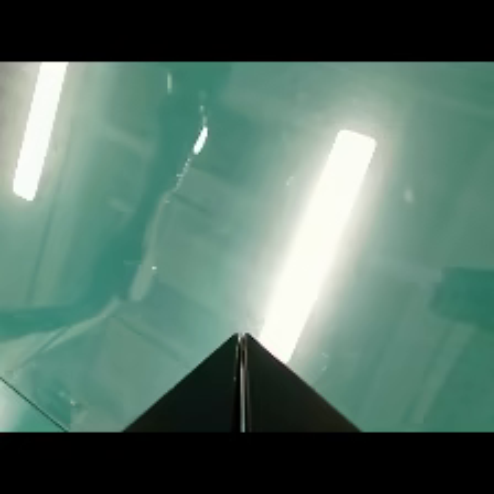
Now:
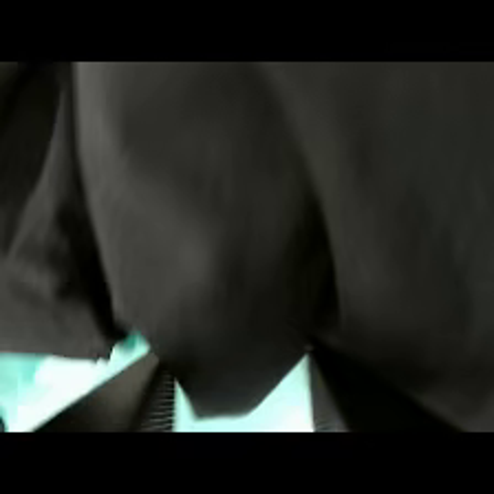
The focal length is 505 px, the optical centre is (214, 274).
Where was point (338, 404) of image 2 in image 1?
on the gripper
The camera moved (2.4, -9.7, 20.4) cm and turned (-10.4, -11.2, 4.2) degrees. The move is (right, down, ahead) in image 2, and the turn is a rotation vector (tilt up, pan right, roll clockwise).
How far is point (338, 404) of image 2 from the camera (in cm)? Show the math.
In image 1: it moves with the camera, so can't triangulate
Depth by eye ≈ 13.0 cm
